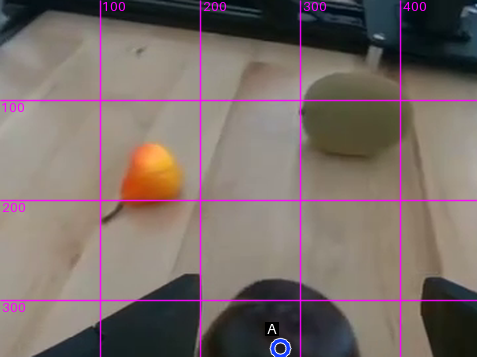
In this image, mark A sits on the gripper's left.
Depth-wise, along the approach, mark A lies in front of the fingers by 1 centimetre.
